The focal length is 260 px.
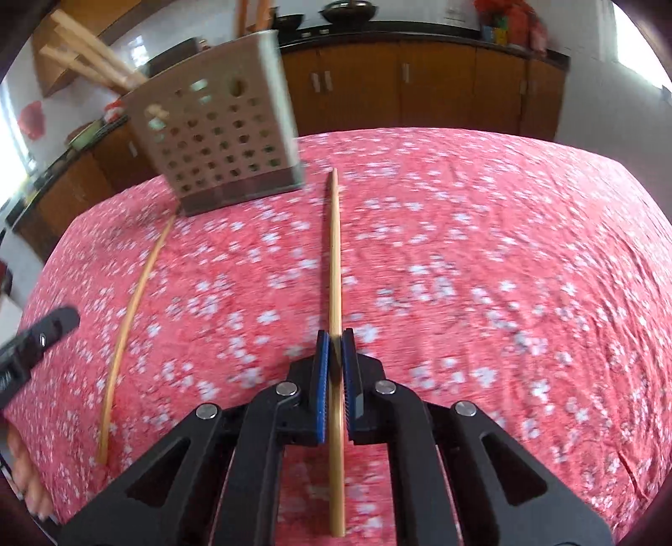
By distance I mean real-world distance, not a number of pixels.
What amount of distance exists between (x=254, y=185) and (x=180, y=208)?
102 millimetres

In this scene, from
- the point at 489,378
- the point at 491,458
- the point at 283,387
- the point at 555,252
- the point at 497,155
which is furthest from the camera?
the point at 497,155

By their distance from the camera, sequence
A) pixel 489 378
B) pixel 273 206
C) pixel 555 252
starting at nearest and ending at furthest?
pixel 489 378 → pixel 555 252 → pixel 273 206

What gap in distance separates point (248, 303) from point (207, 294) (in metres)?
0.035

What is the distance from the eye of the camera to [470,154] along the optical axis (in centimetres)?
23.6

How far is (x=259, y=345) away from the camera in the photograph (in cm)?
13.5

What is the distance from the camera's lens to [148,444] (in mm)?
98

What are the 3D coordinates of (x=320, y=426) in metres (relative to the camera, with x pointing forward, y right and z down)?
(0.067, -0.004, 0.045)

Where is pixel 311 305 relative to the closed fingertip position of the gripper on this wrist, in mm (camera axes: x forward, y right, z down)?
(17, -15, -18)

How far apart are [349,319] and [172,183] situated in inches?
8.00

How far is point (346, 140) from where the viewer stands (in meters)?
0.274

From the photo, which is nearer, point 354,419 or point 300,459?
point 354,419

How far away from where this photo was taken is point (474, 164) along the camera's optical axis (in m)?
0.223

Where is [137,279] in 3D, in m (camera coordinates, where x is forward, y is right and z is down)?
(0.184, -0.179, 0.006)

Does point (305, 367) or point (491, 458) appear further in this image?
point (305, 367)

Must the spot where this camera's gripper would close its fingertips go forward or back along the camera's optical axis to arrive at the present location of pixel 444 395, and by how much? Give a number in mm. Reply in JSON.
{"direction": "back", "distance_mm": 24}

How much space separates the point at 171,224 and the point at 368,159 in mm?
211

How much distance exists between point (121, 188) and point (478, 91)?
2.275m

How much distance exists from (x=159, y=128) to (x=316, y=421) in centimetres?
22.8

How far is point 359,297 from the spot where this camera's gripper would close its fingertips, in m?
0.031

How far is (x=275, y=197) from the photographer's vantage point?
221 mm

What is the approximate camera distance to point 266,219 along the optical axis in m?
0.202

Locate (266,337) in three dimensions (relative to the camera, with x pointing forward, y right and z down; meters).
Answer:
(0.137, -0.038, 0.036)

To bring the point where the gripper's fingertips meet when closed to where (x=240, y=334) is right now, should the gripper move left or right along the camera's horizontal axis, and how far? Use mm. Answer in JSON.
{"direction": "left", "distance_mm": 56}

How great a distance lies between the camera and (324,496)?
0.271 feet

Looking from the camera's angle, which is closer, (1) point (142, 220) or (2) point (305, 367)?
(2) point (305, 367)

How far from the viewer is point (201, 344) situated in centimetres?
13.8
